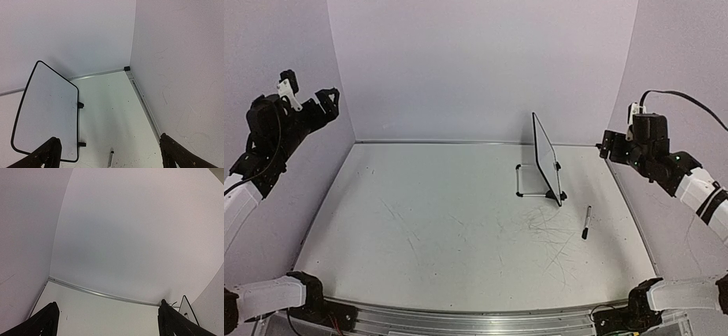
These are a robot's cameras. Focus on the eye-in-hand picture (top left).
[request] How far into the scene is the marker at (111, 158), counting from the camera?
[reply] Maybe 335 mm.
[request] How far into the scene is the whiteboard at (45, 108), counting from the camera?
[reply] Maybe 307 mm.
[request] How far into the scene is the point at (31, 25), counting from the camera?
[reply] Maybe 360 mm.
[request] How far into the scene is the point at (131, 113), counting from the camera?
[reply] Maybe 448 mm.
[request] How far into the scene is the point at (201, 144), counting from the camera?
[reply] Maybe 202 mm.
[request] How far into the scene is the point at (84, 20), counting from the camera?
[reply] Maybe 413 mm.
